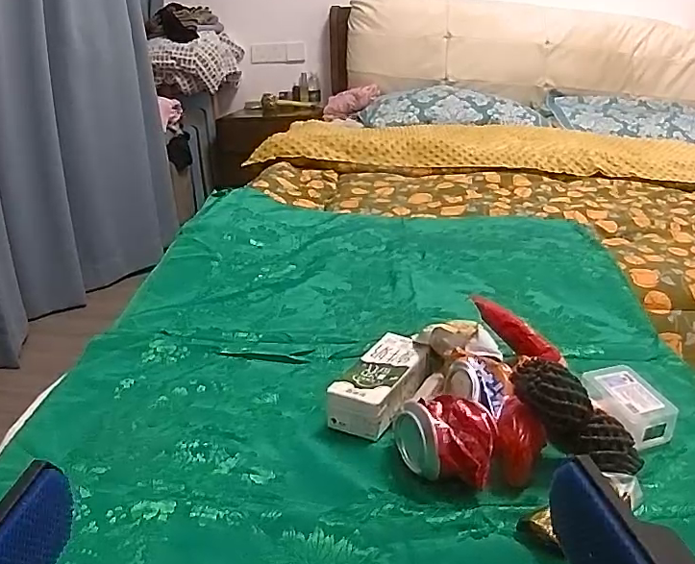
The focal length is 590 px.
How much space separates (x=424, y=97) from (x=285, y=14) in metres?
0.861

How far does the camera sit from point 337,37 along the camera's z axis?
251.0cm

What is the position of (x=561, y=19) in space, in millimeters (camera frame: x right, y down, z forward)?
(944, -1145, 2271)

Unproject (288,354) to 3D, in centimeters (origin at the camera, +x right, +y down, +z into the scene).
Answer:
(-6.0, 7.4, 60.5)

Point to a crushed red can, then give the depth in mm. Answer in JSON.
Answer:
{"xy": [447, 437], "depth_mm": 406}

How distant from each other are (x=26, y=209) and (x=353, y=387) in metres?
1.508

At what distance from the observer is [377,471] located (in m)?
0.439

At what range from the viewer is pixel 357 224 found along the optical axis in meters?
0.979

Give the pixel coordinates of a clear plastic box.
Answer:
[632,406]

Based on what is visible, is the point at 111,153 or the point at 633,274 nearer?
the point at 633,274

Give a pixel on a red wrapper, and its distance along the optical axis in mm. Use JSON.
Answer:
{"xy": [520, 328], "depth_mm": 561}

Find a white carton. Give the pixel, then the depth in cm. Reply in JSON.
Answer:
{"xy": [377, 385], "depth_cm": 48.3}

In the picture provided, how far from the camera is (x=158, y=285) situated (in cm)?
75.7

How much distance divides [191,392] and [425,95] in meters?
1.937

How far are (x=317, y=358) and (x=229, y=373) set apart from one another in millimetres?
91

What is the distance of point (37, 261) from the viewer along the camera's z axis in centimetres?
166.3

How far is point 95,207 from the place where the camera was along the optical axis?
1844 millimetres

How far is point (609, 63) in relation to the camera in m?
2.270

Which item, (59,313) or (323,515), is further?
(59,313)

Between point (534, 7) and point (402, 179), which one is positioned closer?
point (402, 179)

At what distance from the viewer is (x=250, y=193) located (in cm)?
100.3
